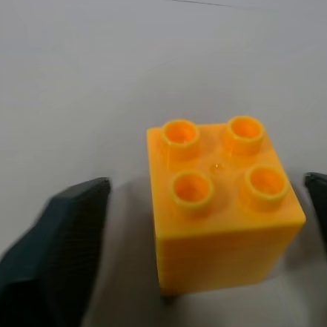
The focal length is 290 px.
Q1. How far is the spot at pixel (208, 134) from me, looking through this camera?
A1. 8.9 cm

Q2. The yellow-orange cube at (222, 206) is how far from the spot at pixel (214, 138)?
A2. 2.5 cm

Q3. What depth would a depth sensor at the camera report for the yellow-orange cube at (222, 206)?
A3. 7.0 cm

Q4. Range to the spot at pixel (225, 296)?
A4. 8.7 cm

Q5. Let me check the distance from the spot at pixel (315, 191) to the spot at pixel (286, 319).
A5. 4.0 cm

